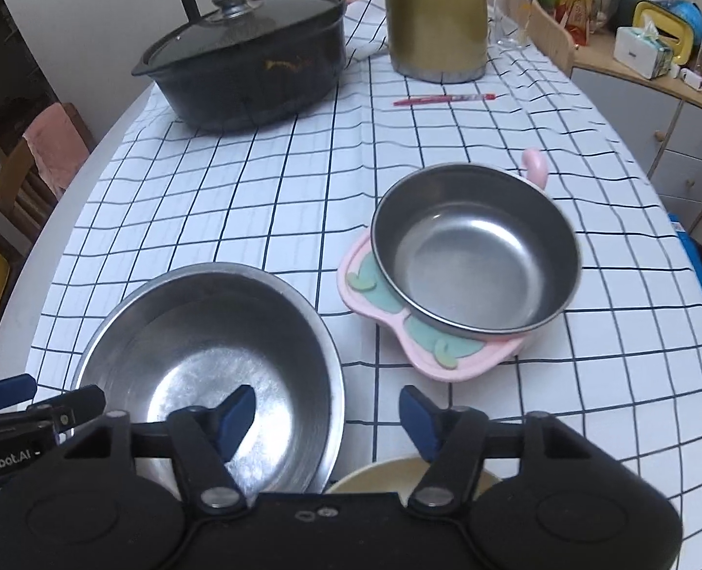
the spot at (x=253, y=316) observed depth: 22.1 cm
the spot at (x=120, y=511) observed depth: 4.2 cm
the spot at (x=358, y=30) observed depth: 50.7 cm
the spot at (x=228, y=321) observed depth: 22.9 cm
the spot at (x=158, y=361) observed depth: 22.9 cm
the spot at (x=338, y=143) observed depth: 35.7 cm
